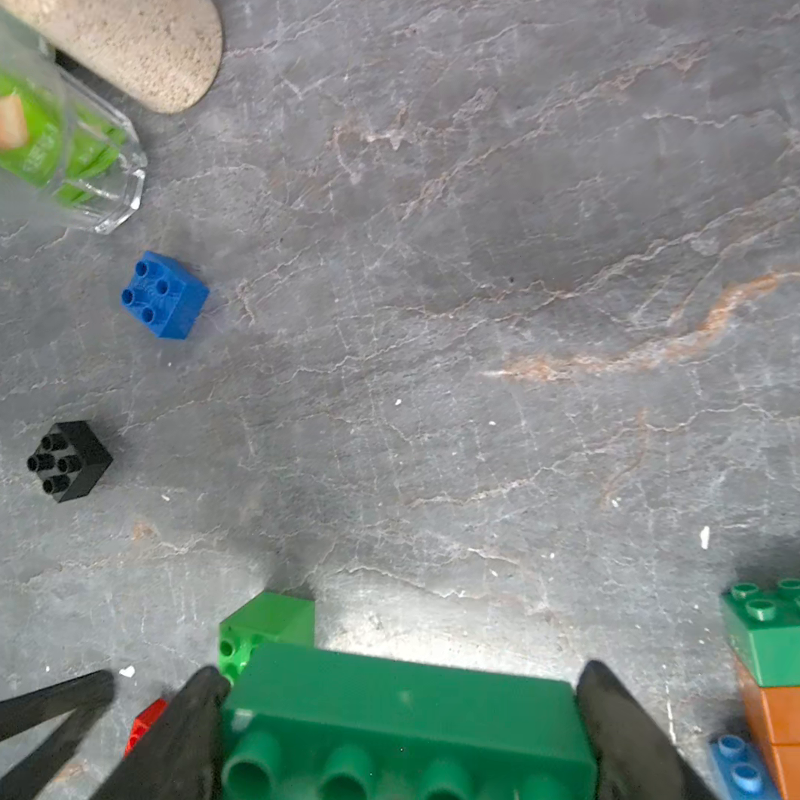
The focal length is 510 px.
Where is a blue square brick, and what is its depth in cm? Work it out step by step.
Location: (166, 296)
Edge pixels: (147, 327), (180, 265)
Apparent size = √((180 − 147)² + (327 − 265)²) = 70 px
Actual size ≈ 3.5 cm
Depth = focal length × actual size / apparent size = 510 × 3.5 / 70 = 25.5 cm
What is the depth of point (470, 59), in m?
0.23
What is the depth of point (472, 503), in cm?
24.2
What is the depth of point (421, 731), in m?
0.08
